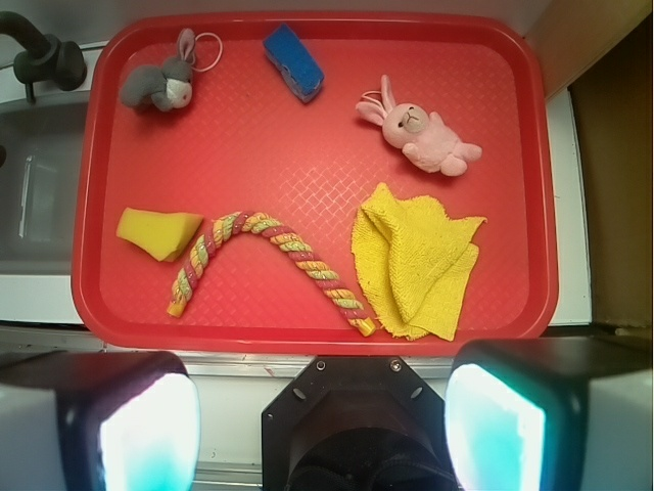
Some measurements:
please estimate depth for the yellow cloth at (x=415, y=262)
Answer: 28.1 centimeters.
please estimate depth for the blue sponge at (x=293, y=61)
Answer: 29.4 centimeters.
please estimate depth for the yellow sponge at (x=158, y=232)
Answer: 27.9 centimeters.
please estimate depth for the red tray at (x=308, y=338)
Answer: 29.0 centimeters.
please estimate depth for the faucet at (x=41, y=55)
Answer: 27.8 centimeters.
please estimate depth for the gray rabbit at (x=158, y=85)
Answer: 27.2 centimeters.
